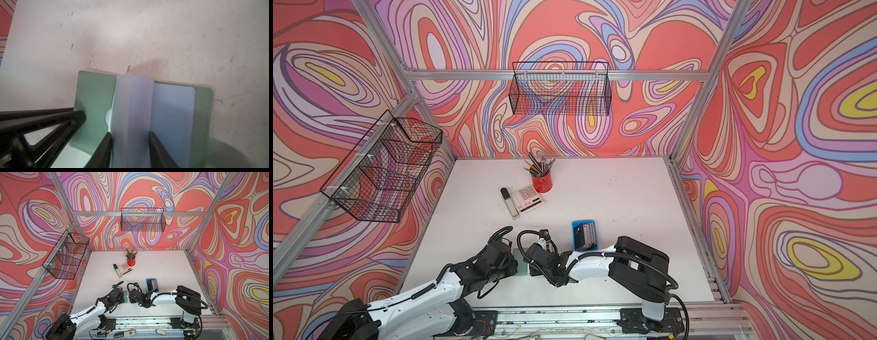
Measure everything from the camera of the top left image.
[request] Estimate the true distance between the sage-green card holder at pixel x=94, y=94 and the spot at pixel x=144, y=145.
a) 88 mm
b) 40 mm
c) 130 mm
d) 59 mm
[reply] a) 88 mm
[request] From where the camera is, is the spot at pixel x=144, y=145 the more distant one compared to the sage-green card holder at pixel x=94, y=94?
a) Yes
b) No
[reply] b) No
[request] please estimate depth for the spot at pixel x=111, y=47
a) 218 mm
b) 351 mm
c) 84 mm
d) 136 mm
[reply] d) 136 mm
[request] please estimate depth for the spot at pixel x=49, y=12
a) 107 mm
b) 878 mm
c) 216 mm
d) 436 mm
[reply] c) 216 mm
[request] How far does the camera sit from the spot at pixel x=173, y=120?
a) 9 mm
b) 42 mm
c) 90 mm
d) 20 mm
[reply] c) 90 mm
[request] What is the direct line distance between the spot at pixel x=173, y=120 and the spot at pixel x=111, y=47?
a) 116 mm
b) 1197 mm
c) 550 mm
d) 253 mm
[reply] a) 116 mm
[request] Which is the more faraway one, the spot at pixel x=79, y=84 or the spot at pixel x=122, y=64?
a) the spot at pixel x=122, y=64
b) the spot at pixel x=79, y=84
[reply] b) the spot at pixel x=79, y=84
